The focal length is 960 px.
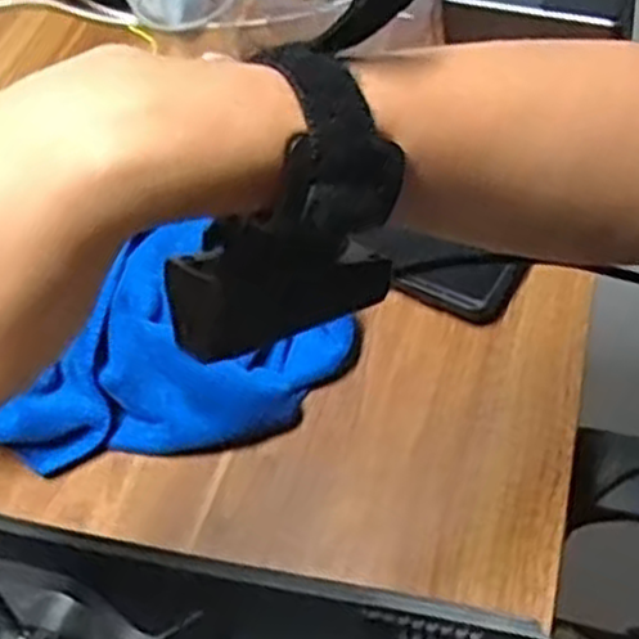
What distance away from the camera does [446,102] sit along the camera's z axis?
279 millimetres

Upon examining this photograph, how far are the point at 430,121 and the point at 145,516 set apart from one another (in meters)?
0.301

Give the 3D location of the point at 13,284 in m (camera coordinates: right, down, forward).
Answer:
(-0.075, -0.009, 0.248)

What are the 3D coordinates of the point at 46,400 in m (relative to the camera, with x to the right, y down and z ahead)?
(-0.140, 0.040, 0.526)

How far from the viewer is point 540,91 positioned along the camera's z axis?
288mm

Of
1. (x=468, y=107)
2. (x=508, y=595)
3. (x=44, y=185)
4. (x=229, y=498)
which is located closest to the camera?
(x=44, y=185)

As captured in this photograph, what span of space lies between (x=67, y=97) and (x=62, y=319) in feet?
0.190

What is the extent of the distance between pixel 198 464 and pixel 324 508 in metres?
0.071

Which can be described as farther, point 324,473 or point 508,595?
point 324,473

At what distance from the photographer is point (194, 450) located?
1.706 feet

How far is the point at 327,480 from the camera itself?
498 mm

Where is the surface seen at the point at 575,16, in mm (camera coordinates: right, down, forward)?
(170, -202, 608)

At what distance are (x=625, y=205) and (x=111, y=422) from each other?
0.311 m

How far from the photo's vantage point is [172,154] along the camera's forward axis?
244 millimetres

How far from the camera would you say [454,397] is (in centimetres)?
51.3

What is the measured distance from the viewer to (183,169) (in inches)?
9.69

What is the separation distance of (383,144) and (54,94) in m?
0.087

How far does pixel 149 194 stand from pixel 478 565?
0.906 feet

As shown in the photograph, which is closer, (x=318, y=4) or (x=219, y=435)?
(x=219, y=435)

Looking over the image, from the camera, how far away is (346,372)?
53.1cm

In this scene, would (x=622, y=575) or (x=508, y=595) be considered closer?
(x=508, y=595)

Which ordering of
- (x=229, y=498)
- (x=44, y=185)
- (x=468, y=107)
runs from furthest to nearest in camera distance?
(x=229, y=498), (x=468, y=107), (x=44, y=185)

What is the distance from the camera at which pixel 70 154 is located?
240 millimetres
